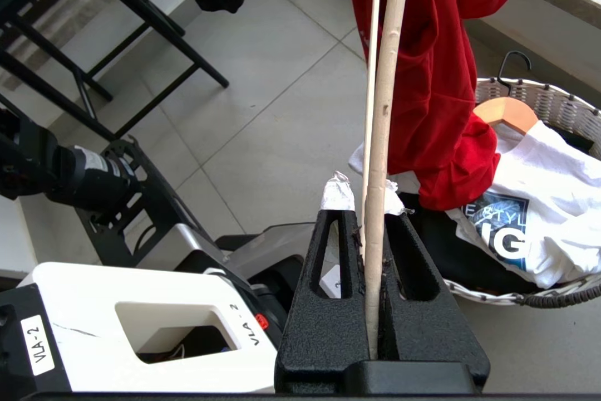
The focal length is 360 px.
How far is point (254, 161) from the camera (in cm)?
110.4
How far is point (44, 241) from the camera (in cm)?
138.1
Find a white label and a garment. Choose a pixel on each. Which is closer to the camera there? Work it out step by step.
White label: at (33, 329), depth ≈ 22.5 cm
Garment: at (570, 208), depth ≈ 46.9 cm
Depths: 22.5 < 46.9
Closer: white label
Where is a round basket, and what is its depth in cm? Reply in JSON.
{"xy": [562, 110], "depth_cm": 55.1}
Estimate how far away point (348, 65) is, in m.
1.093
